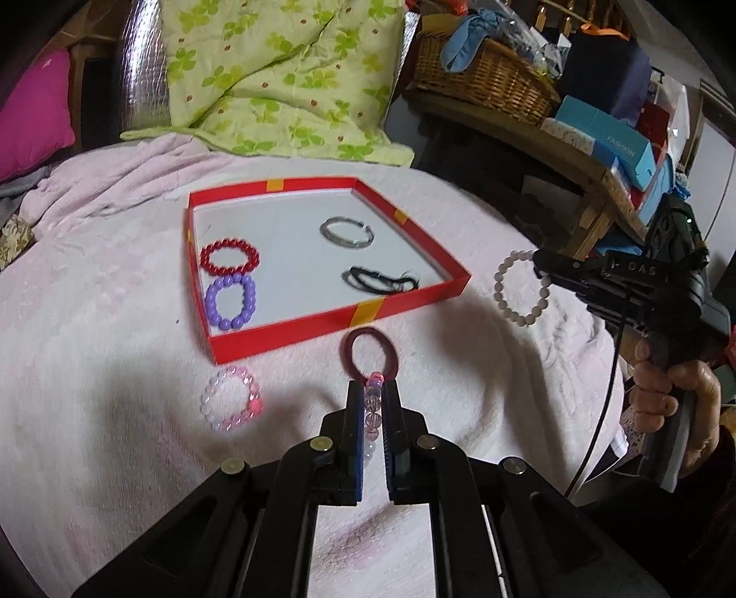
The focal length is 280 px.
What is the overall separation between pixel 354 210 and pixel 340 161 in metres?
0.311

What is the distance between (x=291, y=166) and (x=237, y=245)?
1.150 feet

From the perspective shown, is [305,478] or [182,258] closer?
[305,478]

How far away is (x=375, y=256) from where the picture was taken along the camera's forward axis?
1.050 feet

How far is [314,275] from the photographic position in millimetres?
272

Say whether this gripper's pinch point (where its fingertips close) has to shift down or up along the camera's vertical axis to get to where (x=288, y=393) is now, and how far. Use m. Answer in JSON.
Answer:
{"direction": "down", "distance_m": 0.020}

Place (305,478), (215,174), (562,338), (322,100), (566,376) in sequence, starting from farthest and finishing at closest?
1. (322,100)
2. (215,174)
3. (562,338)
4. (566,376)
5. (305,478)

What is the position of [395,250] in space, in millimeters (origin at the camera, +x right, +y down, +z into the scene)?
(35, -80, 340)

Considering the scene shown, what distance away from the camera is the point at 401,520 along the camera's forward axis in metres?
0.142

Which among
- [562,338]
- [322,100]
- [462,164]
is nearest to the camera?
[562,338]

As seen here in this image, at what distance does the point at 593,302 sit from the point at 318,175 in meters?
0.507

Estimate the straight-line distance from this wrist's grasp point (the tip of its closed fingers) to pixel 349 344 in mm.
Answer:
95

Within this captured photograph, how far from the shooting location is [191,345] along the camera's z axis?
7.52 inches

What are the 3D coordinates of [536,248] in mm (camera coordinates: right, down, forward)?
(380, -152, 544)

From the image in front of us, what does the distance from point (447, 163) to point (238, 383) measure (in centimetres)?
123.5

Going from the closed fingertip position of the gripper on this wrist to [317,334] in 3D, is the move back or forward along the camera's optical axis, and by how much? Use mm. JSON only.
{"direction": "forward", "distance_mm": 90}

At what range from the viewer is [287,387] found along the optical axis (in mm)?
190

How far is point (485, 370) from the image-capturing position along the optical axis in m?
0.242

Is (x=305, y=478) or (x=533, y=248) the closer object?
(x=305, y=478)

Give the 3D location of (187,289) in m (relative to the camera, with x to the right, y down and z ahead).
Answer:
(-0.172, -0.026, 0.230)

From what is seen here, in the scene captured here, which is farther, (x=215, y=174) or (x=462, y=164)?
(x=462, y=164)

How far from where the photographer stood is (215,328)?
0.199m

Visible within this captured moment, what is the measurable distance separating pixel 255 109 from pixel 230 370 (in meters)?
0.778

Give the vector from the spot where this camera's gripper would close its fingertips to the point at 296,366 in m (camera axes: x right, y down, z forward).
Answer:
(-0.052, 0.003, 0.073)

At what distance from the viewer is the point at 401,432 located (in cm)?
8.5

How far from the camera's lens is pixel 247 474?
0.063m

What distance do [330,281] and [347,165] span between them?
0.461 m
